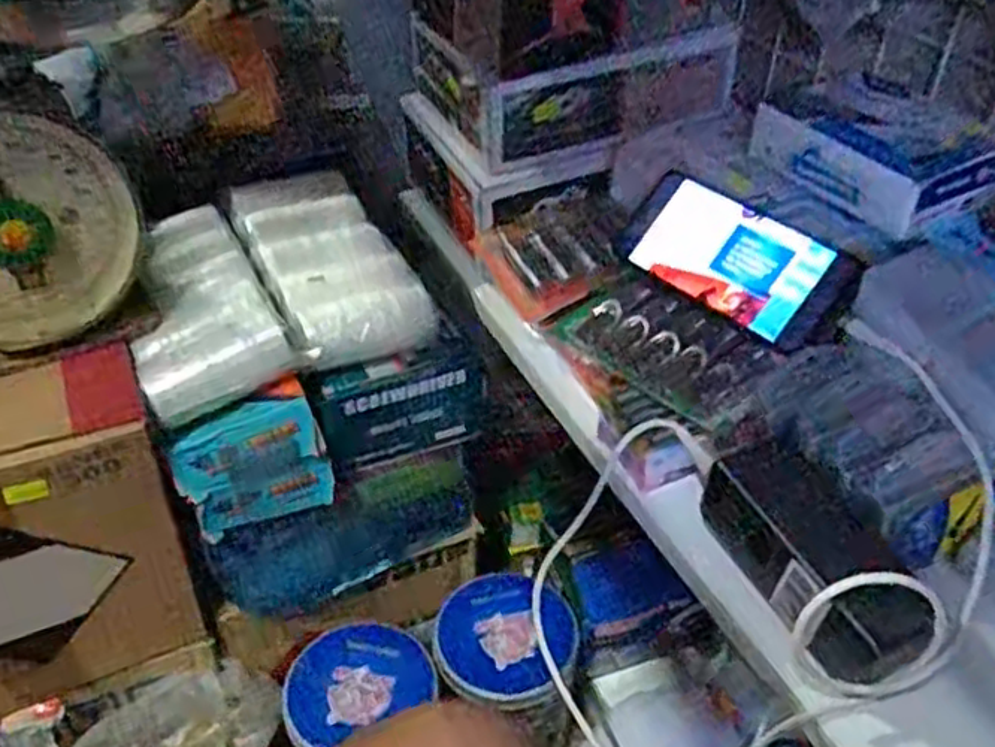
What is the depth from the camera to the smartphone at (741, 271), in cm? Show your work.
Opposite edges: (634, 211), (843, 315)
Actual size parallel to the image plane ≈ 15.6 cm
Size in pixels = √((843 - 634)² + (315 - 211)²) = 233 px
Focal length ≈ 880 px
Distance from the camera = focal length × actual size / size in pixels = 880 × 15.6 / 233 = 58.9 cm
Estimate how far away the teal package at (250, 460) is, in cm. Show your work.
Opposite edges: (176, 490), (323, 440)
Actual size parallel to the image plane ≈ 10.2 cm
Size in pixels = √((323 - 176)² + (490 - 440)²) = 155 px
Distance from the camera = focal length × actual size / size in pixels = 880 × 10.2 / 155 = 57.9 cm
